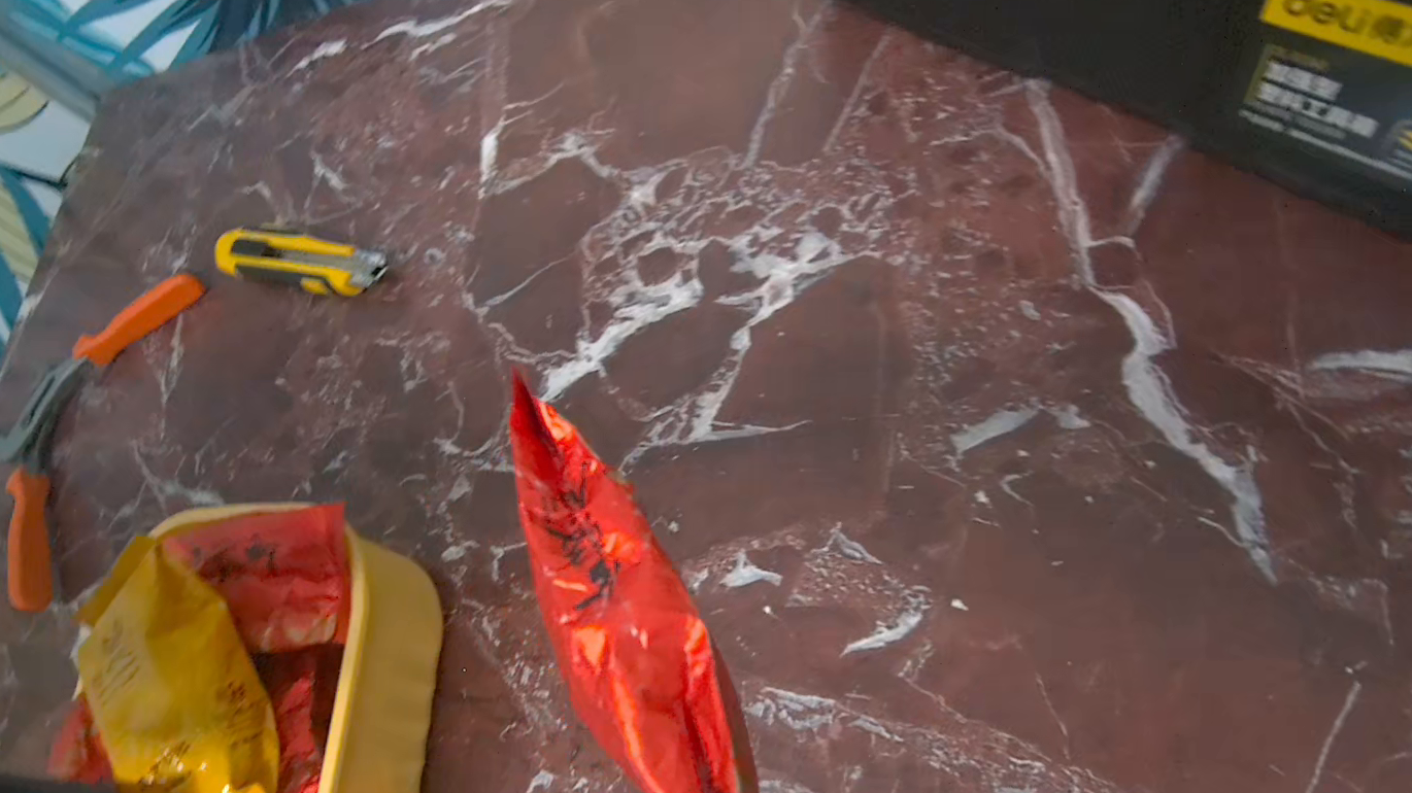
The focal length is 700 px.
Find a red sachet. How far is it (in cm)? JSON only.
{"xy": [631, 639], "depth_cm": 10.9}
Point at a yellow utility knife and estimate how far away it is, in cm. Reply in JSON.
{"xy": [322, 266], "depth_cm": 42.7}
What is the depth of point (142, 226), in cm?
54.7
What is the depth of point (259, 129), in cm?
52.6
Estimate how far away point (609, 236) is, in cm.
37.5
